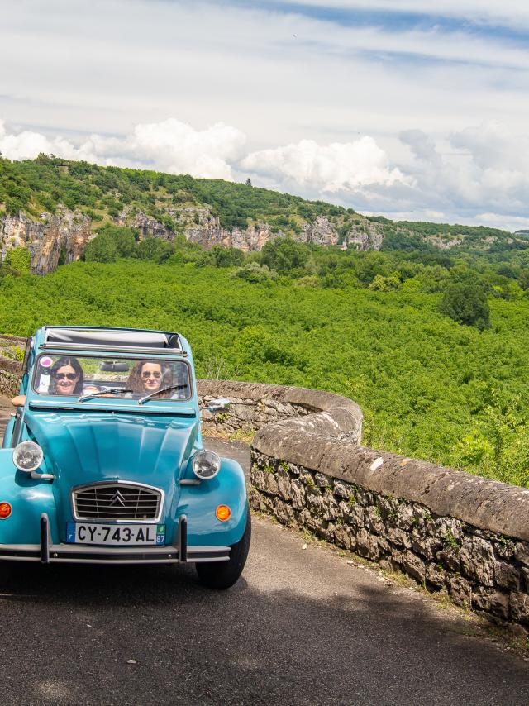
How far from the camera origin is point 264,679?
175 inches

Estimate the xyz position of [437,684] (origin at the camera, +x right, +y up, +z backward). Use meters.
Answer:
(0.97, -1.86, -4.57)

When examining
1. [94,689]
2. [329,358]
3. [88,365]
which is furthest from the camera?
[329,358]

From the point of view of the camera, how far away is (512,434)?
26.3 m

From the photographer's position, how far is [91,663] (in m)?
4.47

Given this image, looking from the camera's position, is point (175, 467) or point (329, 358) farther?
point (329, 358)

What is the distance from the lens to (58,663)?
174 inches

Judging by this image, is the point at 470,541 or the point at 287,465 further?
the point at 287,465

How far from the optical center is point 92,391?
6.96m

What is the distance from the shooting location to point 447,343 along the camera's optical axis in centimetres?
7556

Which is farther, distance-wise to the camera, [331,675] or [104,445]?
[104,445]

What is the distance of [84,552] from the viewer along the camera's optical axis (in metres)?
5.47

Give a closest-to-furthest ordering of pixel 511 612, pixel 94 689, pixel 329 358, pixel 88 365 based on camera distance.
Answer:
pixel 94 689, pixel 511 612, pixel 88 365, pixel 329 358

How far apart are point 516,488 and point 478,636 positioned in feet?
3.45

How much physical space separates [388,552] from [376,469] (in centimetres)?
69

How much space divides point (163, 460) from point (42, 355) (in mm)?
1840

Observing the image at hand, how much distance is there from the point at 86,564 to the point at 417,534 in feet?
8.31

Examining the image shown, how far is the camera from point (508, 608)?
5.45 meters

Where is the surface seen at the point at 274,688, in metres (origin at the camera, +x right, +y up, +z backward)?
(0.05, -1.78, -4.34)

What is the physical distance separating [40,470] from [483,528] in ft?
10.2

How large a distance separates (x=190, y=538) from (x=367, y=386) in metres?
47.1

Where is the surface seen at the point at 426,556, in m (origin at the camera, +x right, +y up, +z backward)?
(1.25, -1.57, -6.29)

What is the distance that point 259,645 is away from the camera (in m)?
4.95
